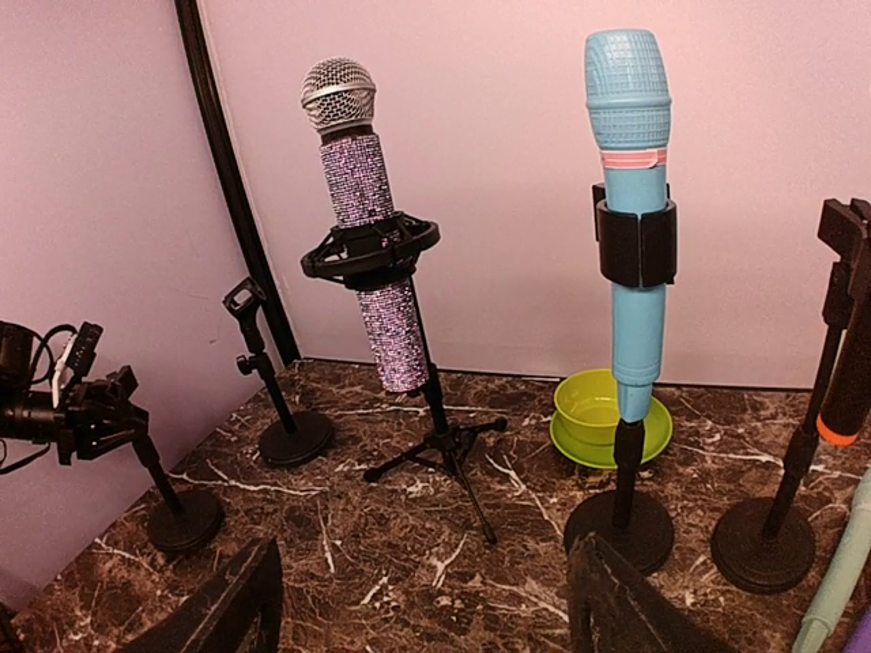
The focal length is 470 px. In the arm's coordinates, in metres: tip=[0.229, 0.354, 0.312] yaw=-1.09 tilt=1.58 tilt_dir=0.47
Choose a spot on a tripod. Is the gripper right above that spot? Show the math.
Tripod: pixel (449, 441)
Spot straight below the gripper: below the picture
Error right in the picture ≈ -0.018 m
Error up in the picture ≈ 0.324 m
Picture right, in the arm's axes = (cos(yaw), sin(yaw)) = (cos(-1.09), sin(-1.09)) = (0.462, -0.887)
Picture up, in the arm's axes = (-sin(yaw), cos(yaw)) = (0.887, 0.462)
Move = error right × picture right + error up × picture up = -0.018 × (0.462, -0.887) + 0.324 × (0.887, 0.462) = (0.279, 0.166) m
Target = tip + move = (0.229, 0.354) + (0.279, 0.166) = (0.508, 0.520) m
Distance to move = √(0.279² + 0.166²) = 0.325 m
Lined up (within 0.02 m)? 0.325 ≥ 0.02, so no
